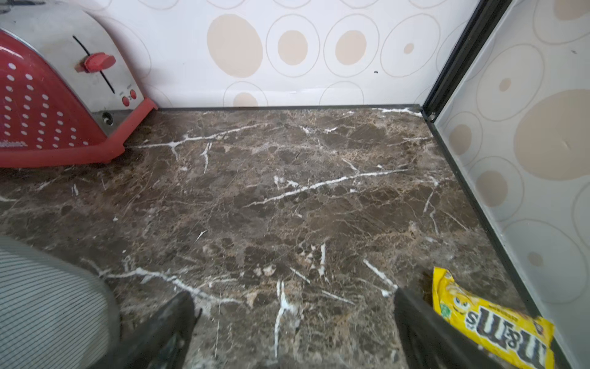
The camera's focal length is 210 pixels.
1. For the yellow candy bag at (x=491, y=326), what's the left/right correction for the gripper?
Should be 8.0 in right.
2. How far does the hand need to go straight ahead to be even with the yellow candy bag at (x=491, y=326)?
Around 2.7 in forward.
